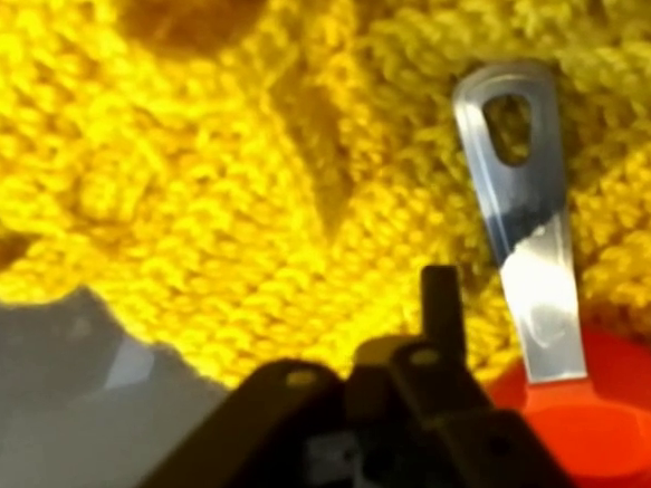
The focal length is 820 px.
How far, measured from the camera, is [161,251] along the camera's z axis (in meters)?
0.189

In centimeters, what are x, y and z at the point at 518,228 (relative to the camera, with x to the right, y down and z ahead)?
(3.9, -0.3, 16.4)

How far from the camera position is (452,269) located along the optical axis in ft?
0.526

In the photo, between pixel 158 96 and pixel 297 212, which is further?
pixel 297 212

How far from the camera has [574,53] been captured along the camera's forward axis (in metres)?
0.142

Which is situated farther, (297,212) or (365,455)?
(297,212)

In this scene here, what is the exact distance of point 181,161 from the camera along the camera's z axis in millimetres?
174

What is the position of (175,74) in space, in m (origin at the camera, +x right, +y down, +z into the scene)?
(-0.023, -0.026, 0.131)

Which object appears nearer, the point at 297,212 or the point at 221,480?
the point at 221,480

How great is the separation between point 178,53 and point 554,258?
8.5cm

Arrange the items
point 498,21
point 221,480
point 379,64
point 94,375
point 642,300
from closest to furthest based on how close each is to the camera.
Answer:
point 221,480
point 498,21
point 379,64
point 642,300
point 94,375

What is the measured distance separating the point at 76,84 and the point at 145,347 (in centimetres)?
10.7

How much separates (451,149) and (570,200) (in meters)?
0.027

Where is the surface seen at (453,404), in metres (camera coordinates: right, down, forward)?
(0.018, 0.022, 0.112)

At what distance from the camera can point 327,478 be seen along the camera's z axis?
0.383ft

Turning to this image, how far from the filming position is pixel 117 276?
19.9 cm

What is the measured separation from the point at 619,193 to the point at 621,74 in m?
0.029

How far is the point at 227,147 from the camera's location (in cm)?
17.1

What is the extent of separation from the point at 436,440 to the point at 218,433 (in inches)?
1.12

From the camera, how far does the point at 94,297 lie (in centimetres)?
23.9

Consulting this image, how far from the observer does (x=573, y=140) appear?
0.160 meters

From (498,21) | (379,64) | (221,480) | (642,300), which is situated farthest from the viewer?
(642,300)
